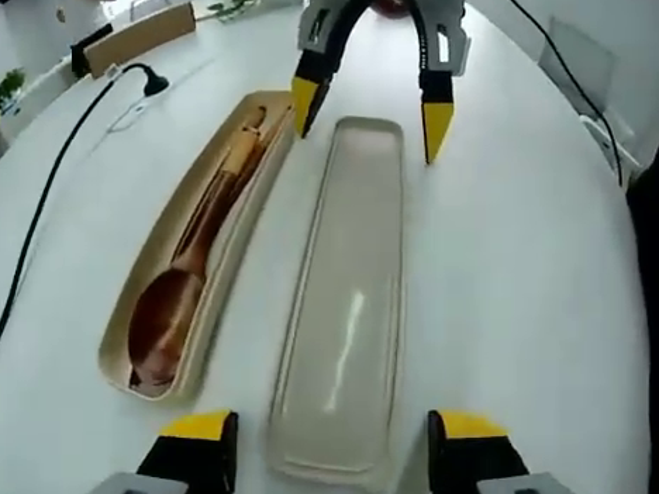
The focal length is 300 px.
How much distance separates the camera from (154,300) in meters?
0.13

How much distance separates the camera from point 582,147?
0.25m

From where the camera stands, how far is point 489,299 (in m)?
0.14

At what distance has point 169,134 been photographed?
9.68 inches

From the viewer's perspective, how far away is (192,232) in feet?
0.52

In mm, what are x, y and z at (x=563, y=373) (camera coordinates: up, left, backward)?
(-67, -130, -115)

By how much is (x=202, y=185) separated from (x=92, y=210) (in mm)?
123

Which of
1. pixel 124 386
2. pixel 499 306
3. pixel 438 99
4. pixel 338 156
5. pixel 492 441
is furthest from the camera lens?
pixel 338 156

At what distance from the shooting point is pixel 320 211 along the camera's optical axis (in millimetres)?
179

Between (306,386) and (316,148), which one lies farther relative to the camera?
(316,148)

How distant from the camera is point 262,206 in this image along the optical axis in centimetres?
18.2

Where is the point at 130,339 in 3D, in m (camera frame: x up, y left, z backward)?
(-0.041, 0.094, -0.112)

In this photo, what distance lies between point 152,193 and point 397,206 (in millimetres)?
179

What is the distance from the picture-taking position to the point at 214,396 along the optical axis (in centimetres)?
11.9

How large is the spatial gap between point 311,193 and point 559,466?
0.22 metres

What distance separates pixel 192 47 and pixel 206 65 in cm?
18.4

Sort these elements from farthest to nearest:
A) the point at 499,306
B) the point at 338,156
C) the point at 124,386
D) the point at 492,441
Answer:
the point at 338,156, the point at 499,306, the point at 124,386, the point at 492,441

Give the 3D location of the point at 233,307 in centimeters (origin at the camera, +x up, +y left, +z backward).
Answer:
(-3.0, 5.0, -14.5)

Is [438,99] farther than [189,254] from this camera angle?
Yes

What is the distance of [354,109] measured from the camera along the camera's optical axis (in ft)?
0.82

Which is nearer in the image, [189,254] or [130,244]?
[189,254]

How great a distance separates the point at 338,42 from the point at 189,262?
17.3cm

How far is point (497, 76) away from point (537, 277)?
356 mm
